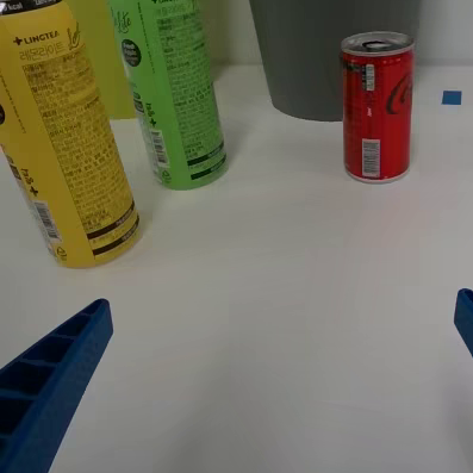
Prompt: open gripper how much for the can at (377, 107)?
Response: 0.049 metres

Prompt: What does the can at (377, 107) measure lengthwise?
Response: 0.112 metres

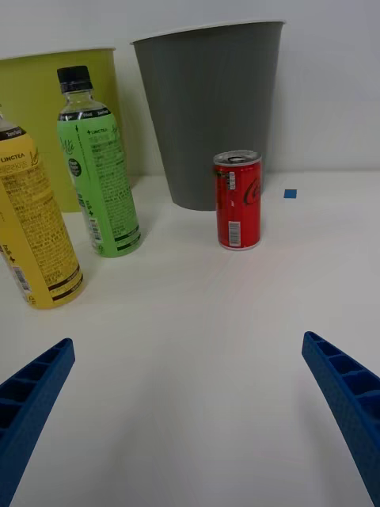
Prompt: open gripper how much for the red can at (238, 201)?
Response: 0.049 metres

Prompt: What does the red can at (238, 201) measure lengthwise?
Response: 0.112 metres

